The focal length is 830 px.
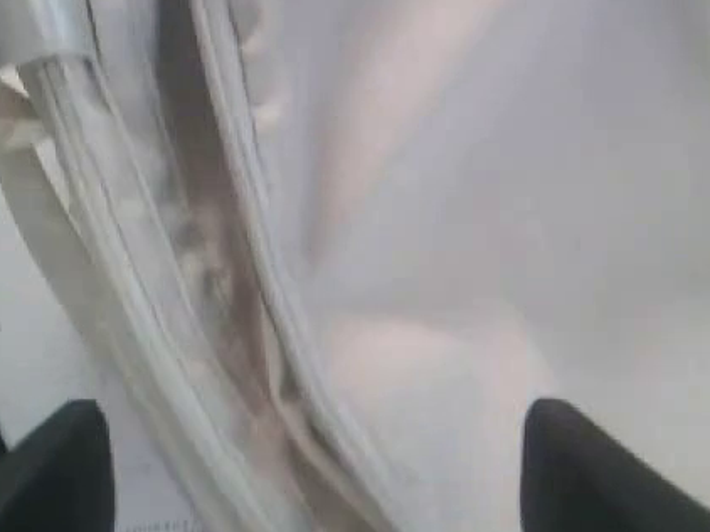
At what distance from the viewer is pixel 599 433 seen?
105 mm

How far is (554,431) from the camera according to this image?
0.109 meters

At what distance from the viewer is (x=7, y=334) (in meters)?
0.287

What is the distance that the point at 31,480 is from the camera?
9.0cm

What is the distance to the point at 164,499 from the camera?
0.302 meters

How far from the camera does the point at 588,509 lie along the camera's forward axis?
0.318 feet

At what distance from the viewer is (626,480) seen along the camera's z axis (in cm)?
9.6

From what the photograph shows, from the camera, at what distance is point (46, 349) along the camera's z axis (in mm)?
288
